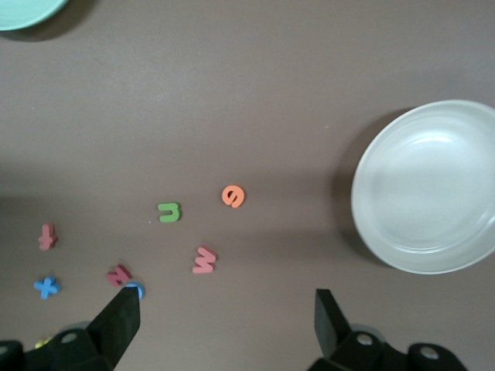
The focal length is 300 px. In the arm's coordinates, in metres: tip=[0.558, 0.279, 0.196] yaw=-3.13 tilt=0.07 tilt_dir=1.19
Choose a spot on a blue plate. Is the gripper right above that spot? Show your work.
Blue plate: pixel (18, 13)
Going straight down, the gripper lands at: (243, 206)
Offset right in the picture ≈ -0.229 m
Offset up in the picture ≈ 0.214 m
Picture right, in the arm's axes = (cos(yaw), sin(yaw)) = (cos(-3.13), sin(-3.13)) = (-1.000, -0.012)
Picture up, in the arm's axes = (-sin(yaw), cos(yaw)) = (0.012, -1.000)
Move = offset right · picture right + offset up · picture up = -0.229 · (-1.000, -0.012) + 0.214 · (0.012, -1.000) = (0.232, -0.211) m
New position = tip + move = (0.558, 0.279) + (0.232, -0.211) = (0.790, 0.068) m
Distance to move = √(0.232² + (-0.211)²) = 0.314 m
Lined up (within 0.02 m)? 0.314 ≥ 0.02, so no
